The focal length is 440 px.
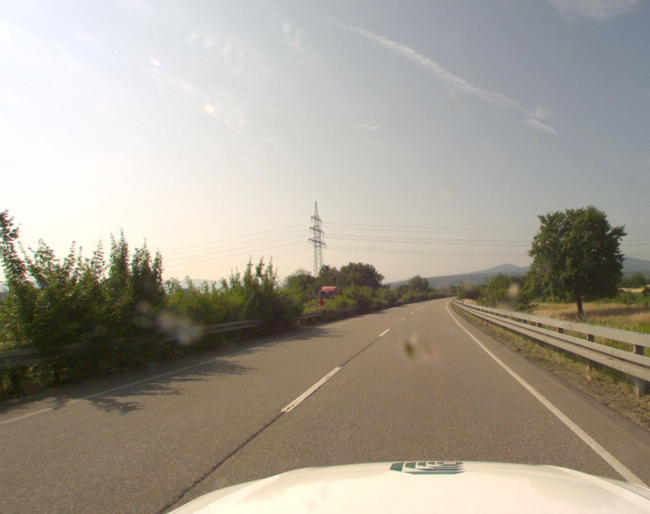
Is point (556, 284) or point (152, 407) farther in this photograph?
point (556, 284)

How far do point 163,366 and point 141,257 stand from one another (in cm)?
274

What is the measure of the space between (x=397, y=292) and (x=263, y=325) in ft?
181

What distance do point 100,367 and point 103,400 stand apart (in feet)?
9.11

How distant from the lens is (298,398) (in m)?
6.99

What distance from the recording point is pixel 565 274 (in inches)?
2192

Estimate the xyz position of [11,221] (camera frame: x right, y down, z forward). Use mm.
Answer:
(-5705, -599, 9953)

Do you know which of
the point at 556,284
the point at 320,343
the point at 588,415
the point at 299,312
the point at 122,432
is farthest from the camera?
the point at 556,284

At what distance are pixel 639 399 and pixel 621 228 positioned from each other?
222 ft

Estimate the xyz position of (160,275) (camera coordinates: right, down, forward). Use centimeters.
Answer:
(-408, 52, 1279)

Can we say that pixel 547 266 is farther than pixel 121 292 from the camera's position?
Yes

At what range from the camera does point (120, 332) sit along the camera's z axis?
10893 millimetres

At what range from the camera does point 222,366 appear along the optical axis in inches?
445

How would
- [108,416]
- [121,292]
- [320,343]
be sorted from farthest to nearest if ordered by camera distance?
[320,343], [121,292], [108,416]

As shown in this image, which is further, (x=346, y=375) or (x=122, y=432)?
(x=346, y=375)

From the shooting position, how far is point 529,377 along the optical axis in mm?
7540

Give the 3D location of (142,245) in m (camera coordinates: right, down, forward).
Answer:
(-4.39, -0.24, 12.49)

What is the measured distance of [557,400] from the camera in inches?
224

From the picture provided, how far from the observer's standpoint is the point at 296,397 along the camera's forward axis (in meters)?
7.23

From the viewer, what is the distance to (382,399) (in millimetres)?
6605

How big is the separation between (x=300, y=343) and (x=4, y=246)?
879 centimetres

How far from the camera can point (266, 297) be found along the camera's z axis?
1989 cm

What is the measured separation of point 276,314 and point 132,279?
8990mm
